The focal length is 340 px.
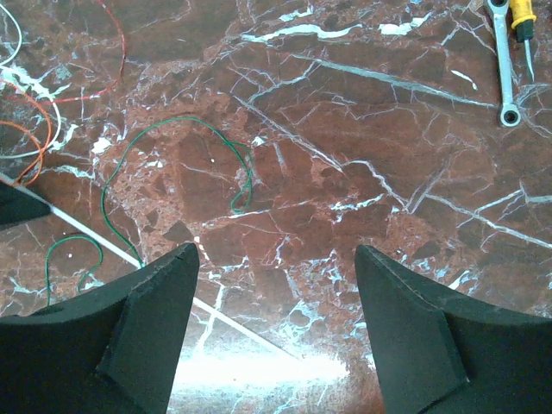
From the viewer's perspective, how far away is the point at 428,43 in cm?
34.3

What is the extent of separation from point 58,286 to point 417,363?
0.388m

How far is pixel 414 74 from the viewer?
0.343m

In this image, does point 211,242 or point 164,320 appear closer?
point 164,320

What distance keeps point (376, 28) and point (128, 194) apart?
0.312 meters

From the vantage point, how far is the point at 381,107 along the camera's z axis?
1.127ft

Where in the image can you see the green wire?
(176, 119)

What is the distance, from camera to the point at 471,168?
33.4cm

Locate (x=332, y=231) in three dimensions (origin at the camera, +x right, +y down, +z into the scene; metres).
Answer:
(0.055, 0.022, 0.341)

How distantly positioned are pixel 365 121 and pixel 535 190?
0.586 ft

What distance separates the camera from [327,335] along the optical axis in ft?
1.100

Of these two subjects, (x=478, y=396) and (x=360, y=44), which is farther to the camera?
(x=360, y=44)

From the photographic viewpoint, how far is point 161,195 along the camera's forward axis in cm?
35.6

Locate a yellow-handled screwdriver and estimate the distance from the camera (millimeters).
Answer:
[522,21], 322 millimeters

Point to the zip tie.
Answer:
(234,319)

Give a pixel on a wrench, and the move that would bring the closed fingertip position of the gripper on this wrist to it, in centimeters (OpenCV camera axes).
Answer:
[502, 65], offset (22.7, -16.1, 18.2)

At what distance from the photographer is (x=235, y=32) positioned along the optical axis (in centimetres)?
35.9

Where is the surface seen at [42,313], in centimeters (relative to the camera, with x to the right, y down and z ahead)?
(-5.2, 2.3, 7.4)

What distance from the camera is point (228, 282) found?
346 millimetres

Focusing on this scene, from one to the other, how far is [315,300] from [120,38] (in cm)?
35.1

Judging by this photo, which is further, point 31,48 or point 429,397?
point 31,48
